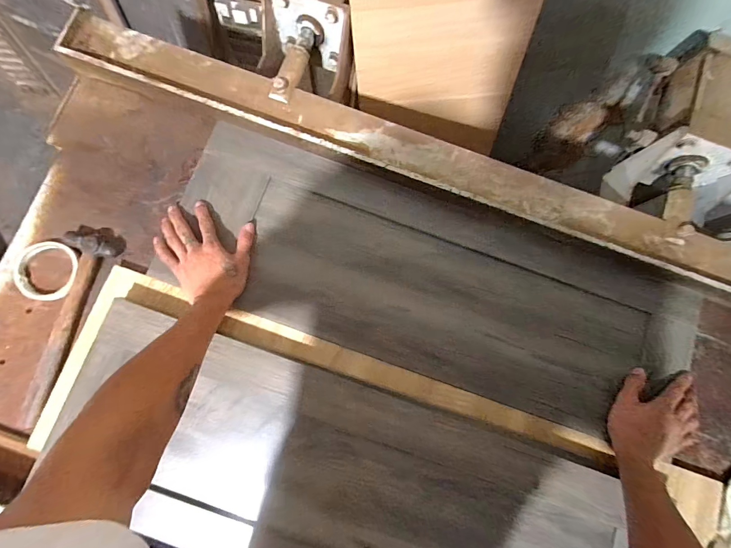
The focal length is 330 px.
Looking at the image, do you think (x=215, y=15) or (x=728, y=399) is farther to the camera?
(x=215, y=15)

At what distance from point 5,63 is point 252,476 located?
1843mm

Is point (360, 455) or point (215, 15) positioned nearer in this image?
point (360, 455)

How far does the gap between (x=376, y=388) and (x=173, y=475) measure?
0.29 metres

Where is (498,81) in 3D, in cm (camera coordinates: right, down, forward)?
(25.3, -36.6, 62.8)

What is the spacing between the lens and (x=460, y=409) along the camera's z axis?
1.590 feet

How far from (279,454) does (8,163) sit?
1.80m

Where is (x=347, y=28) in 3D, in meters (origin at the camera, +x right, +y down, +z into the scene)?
(-0.029, -0.401, 0.539)

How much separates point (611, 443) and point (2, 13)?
2.04 meters

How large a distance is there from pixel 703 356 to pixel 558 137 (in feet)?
2.27

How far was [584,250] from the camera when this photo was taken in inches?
20.26

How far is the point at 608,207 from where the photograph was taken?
53.9 centimetres

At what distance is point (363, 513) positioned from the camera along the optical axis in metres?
0.46

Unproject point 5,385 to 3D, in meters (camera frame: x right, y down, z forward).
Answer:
(-0.534, 0.166, 0.490)

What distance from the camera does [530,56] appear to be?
3.151 ft

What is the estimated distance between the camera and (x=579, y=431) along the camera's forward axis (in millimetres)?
499

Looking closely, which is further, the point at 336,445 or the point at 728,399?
the point at 728,399

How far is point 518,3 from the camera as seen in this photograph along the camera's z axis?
0.52 metres

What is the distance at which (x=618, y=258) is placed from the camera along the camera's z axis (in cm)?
50.6

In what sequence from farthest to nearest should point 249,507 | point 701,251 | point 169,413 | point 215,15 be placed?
point 215,15
point 701,251
point 249,507
point 169,413

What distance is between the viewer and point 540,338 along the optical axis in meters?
0.53

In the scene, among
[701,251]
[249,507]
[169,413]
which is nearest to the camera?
[169,413]

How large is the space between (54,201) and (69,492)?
51.4 cm
